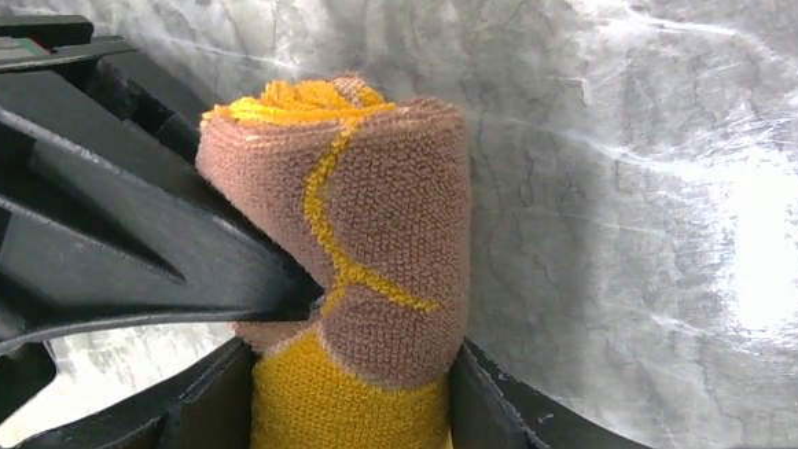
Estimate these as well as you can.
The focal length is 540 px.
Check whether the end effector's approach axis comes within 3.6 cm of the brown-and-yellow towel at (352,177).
no
